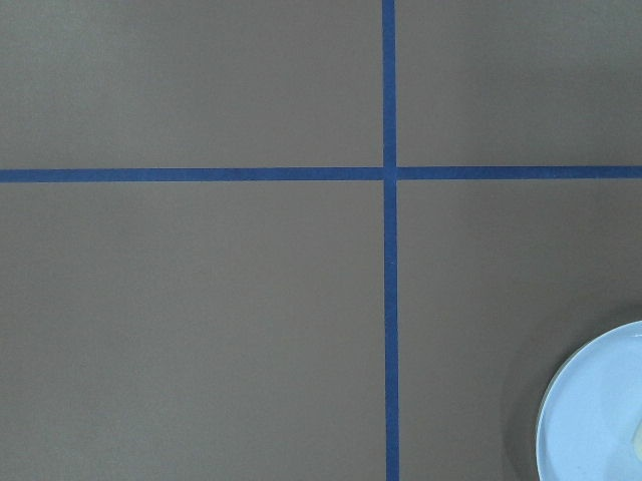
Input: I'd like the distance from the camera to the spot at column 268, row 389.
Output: Somewhere near 35.4 cm.
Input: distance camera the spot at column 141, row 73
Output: Its depth is about 35.8 cm.
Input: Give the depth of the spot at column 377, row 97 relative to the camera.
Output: Somewhere near 35.8 cm.
